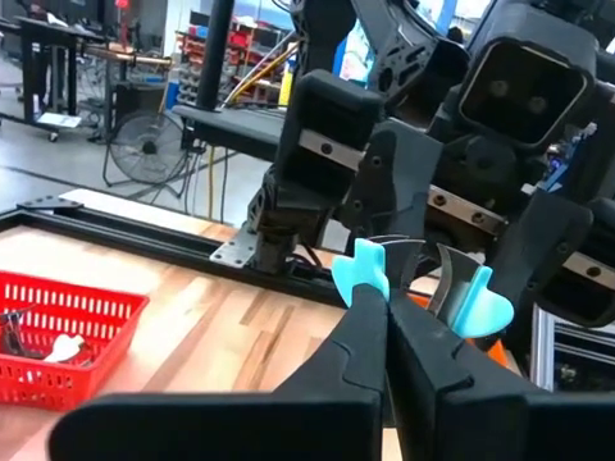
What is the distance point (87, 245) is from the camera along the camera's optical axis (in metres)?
0.610

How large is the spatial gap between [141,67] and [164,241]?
3615 mm

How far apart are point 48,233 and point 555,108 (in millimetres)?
657

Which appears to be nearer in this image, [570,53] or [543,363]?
[570,53]

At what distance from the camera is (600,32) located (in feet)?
0.665

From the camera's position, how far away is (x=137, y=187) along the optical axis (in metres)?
3.240

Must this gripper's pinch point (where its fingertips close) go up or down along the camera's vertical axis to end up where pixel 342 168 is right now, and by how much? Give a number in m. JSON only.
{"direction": "up", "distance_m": 0.051}

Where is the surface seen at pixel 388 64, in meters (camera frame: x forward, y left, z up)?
(0.303, -0.061, 0.123)

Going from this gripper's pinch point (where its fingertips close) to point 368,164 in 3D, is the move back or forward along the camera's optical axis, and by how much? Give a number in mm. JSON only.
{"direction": "forward", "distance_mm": 69}

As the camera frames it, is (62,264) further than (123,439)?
Yes

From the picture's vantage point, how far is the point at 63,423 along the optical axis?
0.124 ft

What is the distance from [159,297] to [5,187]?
2.785 m

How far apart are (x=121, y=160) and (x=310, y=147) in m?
3.580

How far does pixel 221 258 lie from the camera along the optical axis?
0.610 meters

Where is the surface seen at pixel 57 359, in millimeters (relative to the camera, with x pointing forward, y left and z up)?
(390, 223, -116)

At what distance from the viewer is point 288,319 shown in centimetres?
52.9

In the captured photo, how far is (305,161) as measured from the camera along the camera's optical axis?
208 millimetres

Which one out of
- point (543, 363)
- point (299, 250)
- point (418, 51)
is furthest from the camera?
point (299, 250)

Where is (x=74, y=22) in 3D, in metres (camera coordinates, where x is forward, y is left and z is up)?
(3.911, 2.072, 1.867)

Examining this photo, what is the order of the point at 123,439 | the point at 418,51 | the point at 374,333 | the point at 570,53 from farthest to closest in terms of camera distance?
the point at 418,51 > the point at 570,53 > the point at 374,333 > the point at 123,439

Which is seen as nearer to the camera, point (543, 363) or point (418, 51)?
point (418, 51)

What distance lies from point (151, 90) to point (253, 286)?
3.439m

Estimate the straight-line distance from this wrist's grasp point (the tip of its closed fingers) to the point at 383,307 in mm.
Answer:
17

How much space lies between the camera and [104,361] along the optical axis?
0.356 metres

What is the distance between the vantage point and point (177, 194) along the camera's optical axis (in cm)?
325.1

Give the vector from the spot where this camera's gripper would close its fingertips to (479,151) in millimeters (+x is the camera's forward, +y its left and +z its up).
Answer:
(77, -59, 56)

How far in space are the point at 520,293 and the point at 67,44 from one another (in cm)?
434.5
